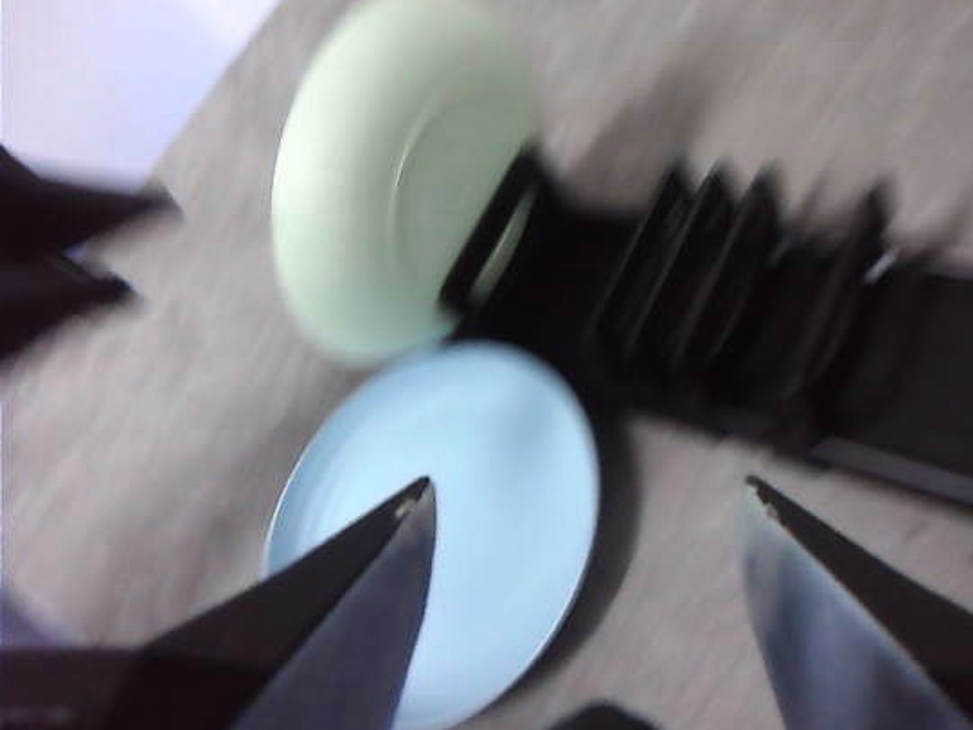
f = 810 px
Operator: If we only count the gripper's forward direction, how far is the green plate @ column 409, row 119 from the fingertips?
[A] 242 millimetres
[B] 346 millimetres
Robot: A
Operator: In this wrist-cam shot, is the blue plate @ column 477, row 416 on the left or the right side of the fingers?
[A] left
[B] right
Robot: A
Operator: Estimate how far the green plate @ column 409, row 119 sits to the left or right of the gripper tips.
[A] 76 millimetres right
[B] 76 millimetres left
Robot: B
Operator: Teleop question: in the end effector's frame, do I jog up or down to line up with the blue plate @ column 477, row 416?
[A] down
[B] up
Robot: A
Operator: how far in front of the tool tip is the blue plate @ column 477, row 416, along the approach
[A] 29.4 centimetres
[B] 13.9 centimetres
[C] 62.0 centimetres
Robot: A
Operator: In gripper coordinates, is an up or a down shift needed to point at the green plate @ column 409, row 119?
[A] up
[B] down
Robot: A
